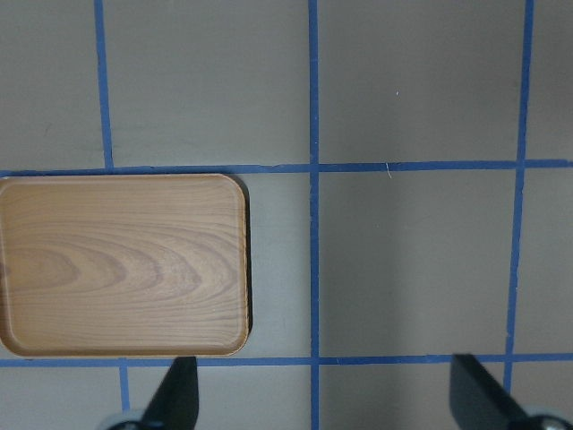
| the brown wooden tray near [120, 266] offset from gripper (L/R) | Left 22.0 cm |
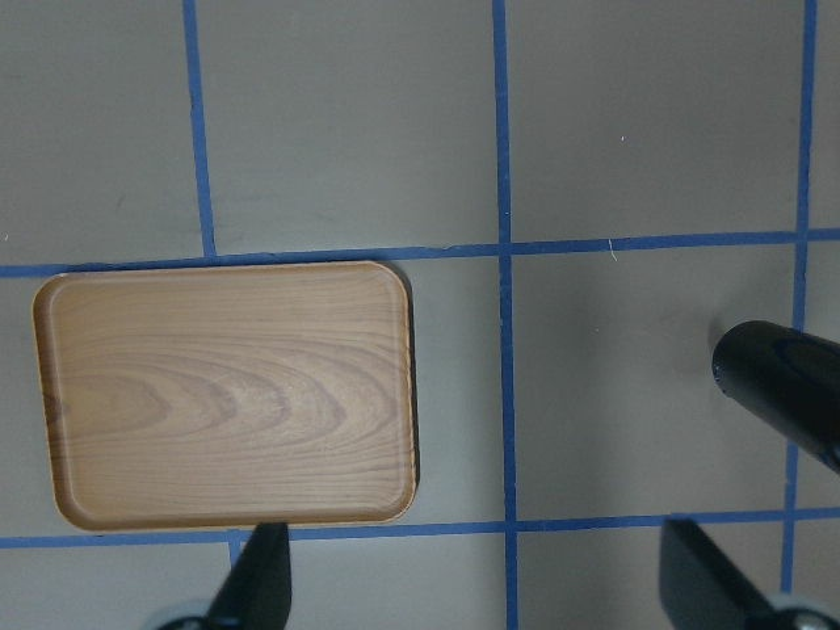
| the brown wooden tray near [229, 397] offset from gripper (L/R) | Left 17.9 cm |
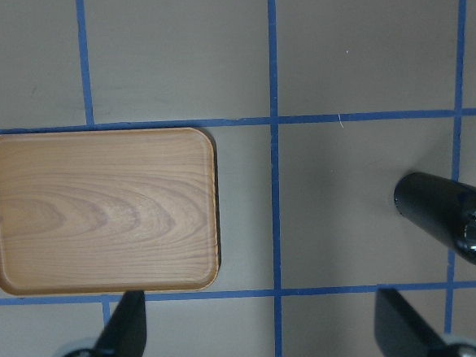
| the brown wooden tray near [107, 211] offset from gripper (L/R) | Left 17.8 cm |
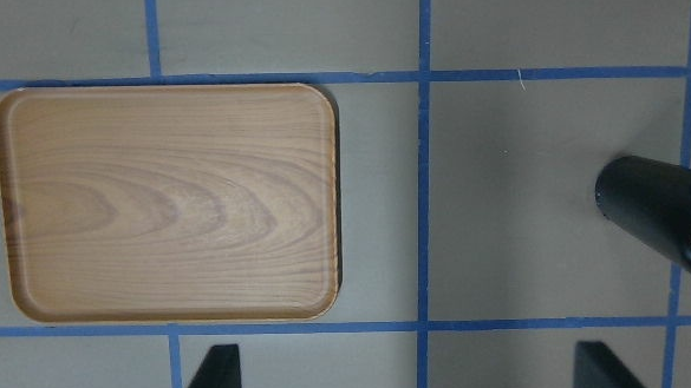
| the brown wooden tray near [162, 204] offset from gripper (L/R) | Left 20.0 cm |
